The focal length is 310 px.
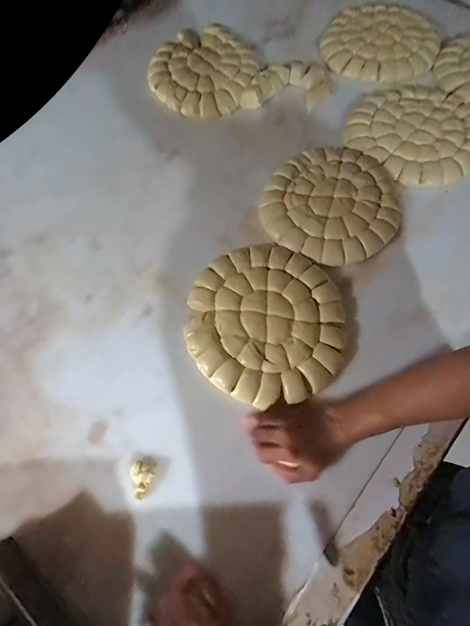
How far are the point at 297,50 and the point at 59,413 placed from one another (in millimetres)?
988

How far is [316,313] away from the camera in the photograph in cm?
53.3

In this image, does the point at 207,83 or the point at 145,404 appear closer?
the point at 145,404

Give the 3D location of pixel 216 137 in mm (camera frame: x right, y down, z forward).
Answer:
(-41, -397, 698)

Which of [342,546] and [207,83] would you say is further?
[207,83]

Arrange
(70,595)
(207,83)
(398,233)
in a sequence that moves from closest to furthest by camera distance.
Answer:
1. (70,595)
2. (398,233)
3. (207,83)

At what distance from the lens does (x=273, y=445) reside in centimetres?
45.1

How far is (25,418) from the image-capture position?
509 millimetres

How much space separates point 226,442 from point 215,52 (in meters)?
0.904

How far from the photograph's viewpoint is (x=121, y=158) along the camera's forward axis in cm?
64.8

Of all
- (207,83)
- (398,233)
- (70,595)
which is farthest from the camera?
(207,83)

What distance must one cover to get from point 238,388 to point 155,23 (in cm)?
101.4

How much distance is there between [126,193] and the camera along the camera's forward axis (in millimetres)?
647

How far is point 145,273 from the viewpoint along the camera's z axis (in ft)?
1.991

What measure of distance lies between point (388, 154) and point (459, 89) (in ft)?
0.927

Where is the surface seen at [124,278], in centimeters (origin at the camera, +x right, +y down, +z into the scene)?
(-21.7, -6.7, 60.5)

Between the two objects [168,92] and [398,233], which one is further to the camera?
[168,92]

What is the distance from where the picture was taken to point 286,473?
451mm

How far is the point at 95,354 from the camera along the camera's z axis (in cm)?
54.8

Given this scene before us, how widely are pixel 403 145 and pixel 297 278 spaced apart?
388mm

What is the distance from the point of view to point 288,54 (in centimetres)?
80.5

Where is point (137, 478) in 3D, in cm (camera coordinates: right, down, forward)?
(-14.7, 24.9, 46.4)

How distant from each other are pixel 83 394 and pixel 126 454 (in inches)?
4.92
